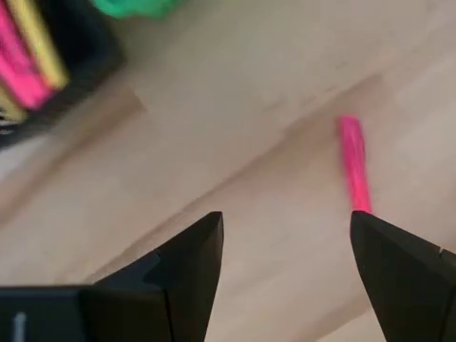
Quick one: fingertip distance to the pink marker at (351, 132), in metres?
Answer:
0.110 metres.
